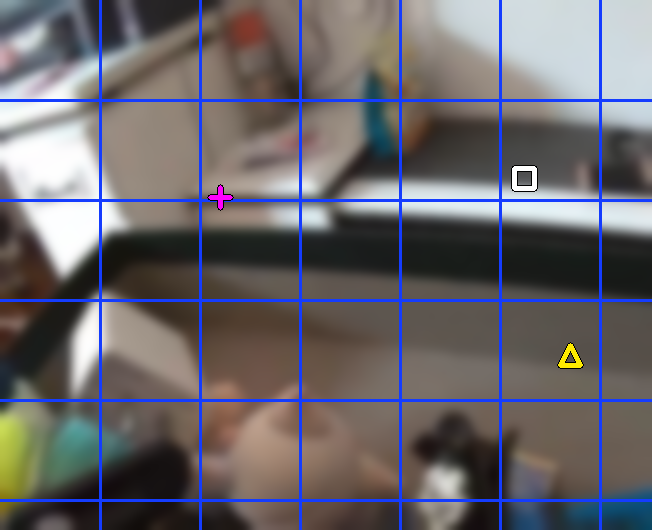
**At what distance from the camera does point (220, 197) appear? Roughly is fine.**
43 inches, roughly.

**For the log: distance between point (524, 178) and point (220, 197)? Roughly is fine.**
roughly 21 inches

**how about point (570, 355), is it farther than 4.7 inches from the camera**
Yes

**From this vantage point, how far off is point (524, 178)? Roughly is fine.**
It's about 37 inches away.

